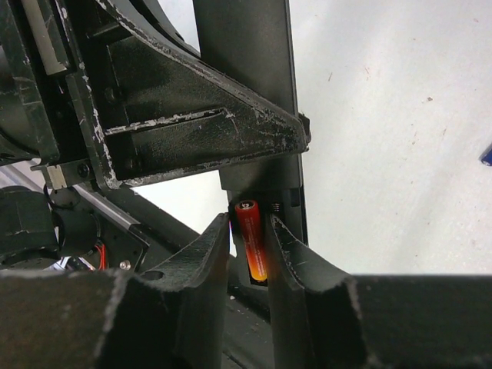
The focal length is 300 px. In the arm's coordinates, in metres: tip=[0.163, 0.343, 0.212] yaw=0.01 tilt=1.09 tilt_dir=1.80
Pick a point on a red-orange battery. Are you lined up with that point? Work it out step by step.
Red-orange battery: at (247, 209)
Going straight down, the gripper lands at: (246, 220)
Offset right in the image ≈ 0.007 m
Offset up in the image ≈ 0.004 m
Image right, in the arm's axes = (cos(yaw), sin(yaw)) = (cos(0.01), sin(0.01)) = (1.000, 0.010)
Image up, in the arm's axes = (-sin(yaw), cos(yaw)) = (-0.010, 1.000)
Move = offset right · image right + offset up · image up = 0.007 · (1.000, 0.010) + 0.004 · (-0.010, 1.000) = (0.007, 0.004) m
Goal = tip + move = (0.163, 0.343) + (0.007, 0.004) = (0.170, 0.347) m
Length of the move = √(0.007² + 0.004²) = 0.008 m
Lined up (within 0.02 m)? 0.008 < 0.02, so yes
